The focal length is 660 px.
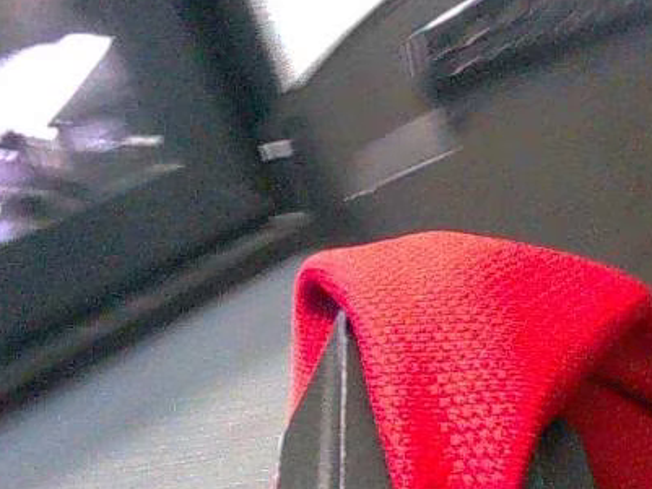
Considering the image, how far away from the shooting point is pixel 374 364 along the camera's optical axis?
0.250ft

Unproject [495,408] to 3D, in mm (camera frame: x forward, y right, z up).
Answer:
(68, 17, -17)

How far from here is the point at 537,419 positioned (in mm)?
68

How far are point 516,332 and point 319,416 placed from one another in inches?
0.97

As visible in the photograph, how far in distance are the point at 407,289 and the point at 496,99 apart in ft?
0.47

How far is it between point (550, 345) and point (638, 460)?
19 millimetres

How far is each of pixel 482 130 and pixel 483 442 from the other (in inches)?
6.68

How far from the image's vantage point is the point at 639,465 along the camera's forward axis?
7.9 centimetres

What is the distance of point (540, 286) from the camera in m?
0.08

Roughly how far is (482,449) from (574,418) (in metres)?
0.02

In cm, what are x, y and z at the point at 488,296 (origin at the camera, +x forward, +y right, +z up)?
(8.1, 2.0, -0.6)

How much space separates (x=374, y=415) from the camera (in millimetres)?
73

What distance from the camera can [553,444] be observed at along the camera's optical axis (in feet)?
0.23

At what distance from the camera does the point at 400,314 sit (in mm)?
81

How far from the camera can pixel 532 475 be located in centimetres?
6.8

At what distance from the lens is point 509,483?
2.54 inches

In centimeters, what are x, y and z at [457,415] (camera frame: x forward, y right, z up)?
(6.8, 1.3, -1.7)
